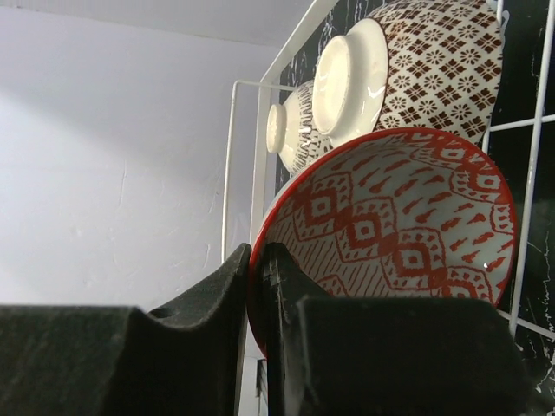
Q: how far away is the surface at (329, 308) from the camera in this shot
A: 1.4 inches
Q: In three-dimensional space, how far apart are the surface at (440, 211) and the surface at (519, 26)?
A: 4.9 inches
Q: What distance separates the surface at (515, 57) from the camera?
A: 7.7 inches
